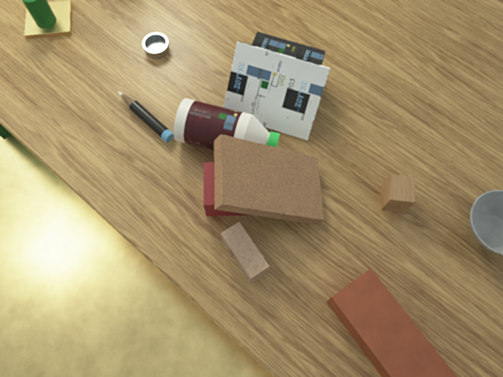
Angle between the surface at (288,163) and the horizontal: 29 deg
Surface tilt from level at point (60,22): 1 deg
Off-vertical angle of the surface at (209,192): 90 deg
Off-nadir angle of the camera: 22 deg
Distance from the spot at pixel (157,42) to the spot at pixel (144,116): 15.3 cm
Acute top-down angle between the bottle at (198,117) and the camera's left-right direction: 16 deg
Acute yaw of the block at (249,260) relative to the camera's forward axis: 35 deg
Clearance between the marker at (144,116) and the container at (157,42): 8.3 cm
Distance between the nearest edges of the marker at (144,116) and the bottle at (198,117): 0.9 cm
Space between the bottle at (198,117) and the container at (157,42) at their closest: 11.8 cm
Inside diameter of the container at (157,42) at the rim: 3.6 cm
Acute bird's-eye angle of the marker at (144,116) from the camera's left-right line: 43 deg
